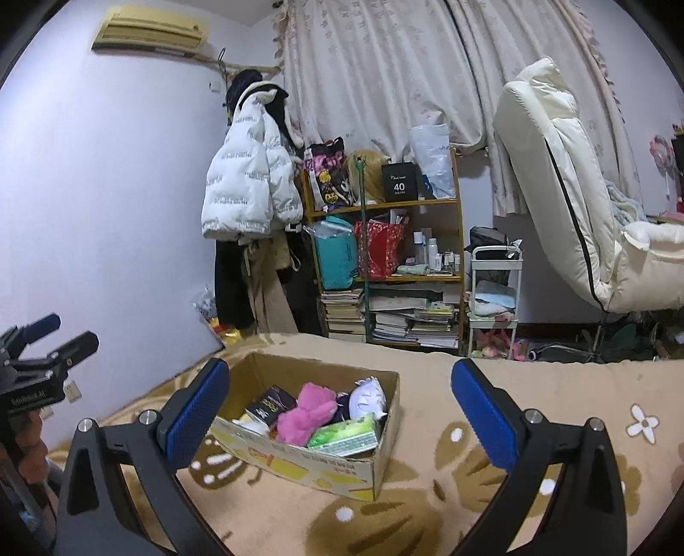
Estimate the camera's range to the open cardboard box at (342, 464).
216 millimetres
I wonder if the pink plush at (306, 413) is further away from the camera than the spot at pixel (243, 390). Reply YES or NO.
NO
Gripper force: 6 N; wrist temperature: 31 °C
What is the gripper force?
The gripper force is 6 N.
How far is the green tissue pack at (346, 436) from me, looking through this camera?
239 millimetres
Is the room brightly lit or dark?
The room is fairly brightly and evenly lit.
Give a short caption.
A gripper faces an open box of assorted items on a flower-patterned blanket in a cluttered bedroom.
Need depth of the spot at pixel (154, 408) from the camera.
423 millimetres
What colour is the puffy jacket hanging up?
The puffy jacket is white.
